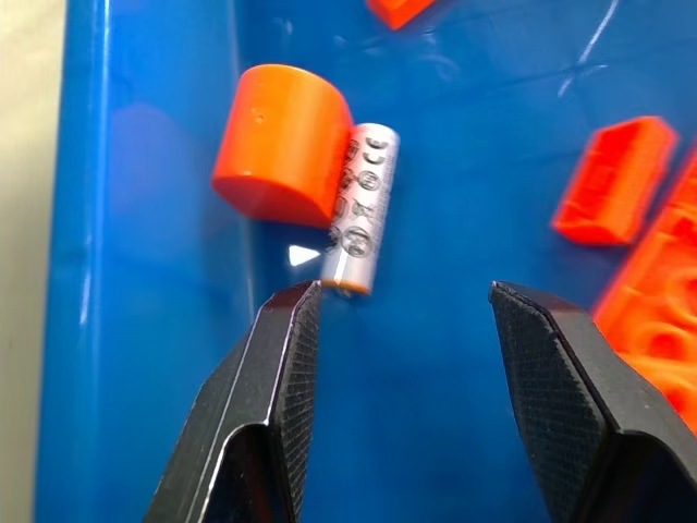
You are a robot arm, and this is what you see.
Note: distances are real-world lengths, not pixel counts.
### What is the Euclidean distance between the spot at 233,125 and the spot at 338,291?
Around 5.1cm.

### Please tell me the depth of the spot at 440,116 as seen from the camera.
Around 13.0cm.

### distance from camera to the spot at 263,193?
Around 11.0cm.

### Which lies at the greater depth: the spot at 338,291 or the spot at 77,53?
The spot at 338,291.

### the depth at the spot at 106,72?
Around 9.0cm.

### In this picture, how far from the camera is the spot at 260,158?
Around 10.4cm.

### What distance is the spot at 233,125 from the camera at?
Around 10.9cm.

### Calculate the distance from the spot at 106,72 to the spot at 440,116.
Around 8.9cm.

